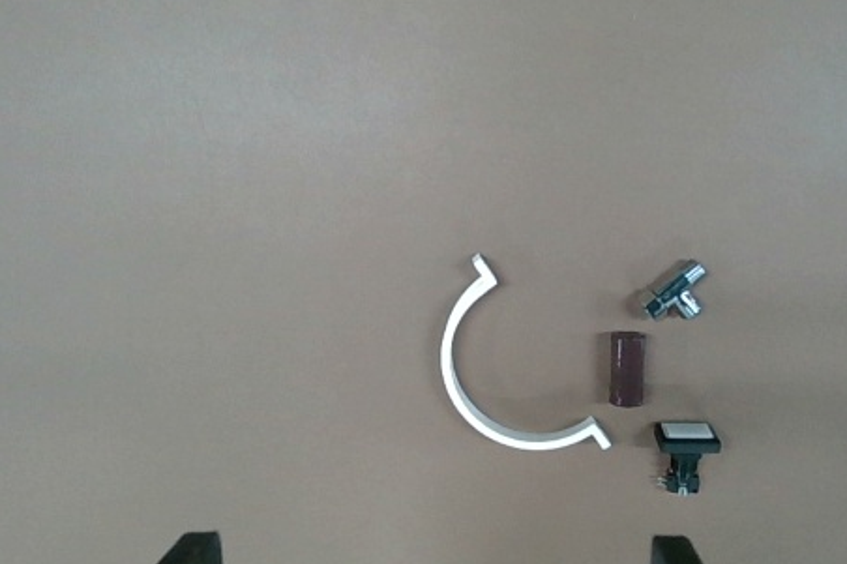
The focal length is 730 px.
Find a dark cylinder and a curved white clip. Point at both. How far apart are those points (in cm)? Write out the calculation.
Dark cylinder: at (628, 345), depth ≈ 60.9 cm
Curved white clip: at (585, 430), depth ≈ 62.5 cm
Gap in the image plane ≈ 8.1 cm
Depth gap = 62.5 - 60.9 = 1.6 cm
Straight-line distance = √(gap in the image plane² + depth gap²) = √(8.1² + 1.6²) = 8.3 cm
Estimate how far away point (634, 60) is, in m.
0.594
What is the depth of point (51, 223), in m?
0.634
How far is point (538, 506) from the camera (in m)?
0.661
